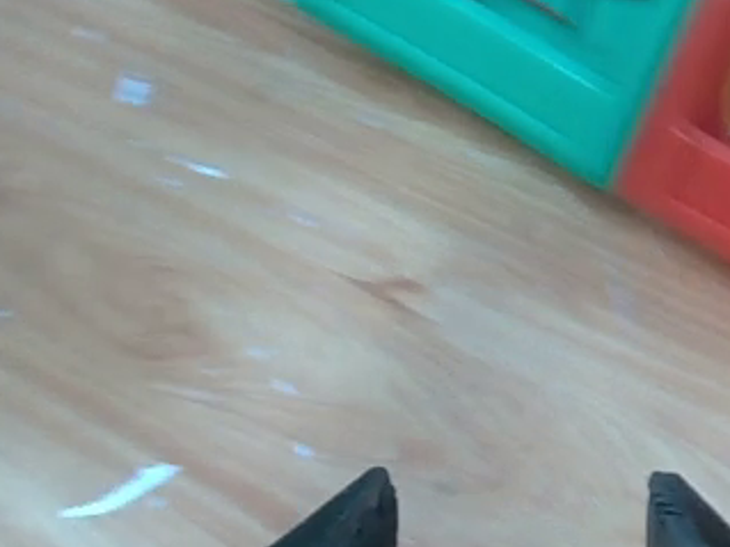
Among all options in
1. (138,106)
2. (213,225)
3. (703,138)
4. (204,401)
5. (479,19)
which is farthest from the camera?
(138,106)

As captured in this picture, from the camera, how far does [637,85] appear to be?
264 millimetres

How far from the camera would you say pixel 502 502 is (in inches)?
11.08

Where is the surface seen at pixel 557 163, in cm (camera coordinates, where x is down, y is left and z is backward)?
(-3.6, -6.3, -31.8)

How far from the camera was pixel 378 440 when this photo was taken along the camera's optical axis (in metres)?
0.296

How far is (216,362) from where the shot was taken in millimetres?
316

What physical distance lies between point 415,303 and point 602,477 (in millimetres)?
80

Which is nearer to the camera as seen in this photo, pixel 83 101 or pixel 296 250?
pixel 296 250

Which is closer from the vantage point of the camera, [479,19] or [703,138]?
[703,138]

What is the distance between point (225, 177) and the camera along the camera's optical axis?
34.0 cm

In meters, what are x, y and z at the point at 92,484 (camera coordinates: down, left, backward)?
(0.063, 0.079, -0.309)

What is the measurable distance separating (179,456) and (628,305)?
0.469 feet

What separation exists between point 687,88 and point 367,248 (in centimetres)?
11.4

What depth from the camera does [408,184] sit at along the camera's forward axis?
326 mm

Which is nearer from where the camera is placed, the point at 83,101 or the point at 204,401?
the point at 204,401

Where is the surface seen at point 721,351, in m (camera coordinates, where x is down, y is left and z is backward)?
(0.023, -0.108, -0.285)

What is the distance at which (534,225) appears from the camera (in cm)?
31.2

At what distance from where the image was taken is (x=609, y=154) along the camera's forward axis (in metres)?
0.276

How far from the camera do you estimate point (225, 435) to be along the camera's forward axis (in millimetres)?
306

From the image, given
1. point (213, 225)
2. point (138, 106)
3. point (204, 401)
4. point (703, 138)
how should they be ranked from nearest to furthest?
1. point (703, 138)
2. point (204, 401)
3. point (213, 225)
4. point (138, 106)

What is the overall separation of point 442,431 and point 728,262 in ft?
0.339

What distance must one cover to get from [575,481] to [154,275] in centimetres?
14.8
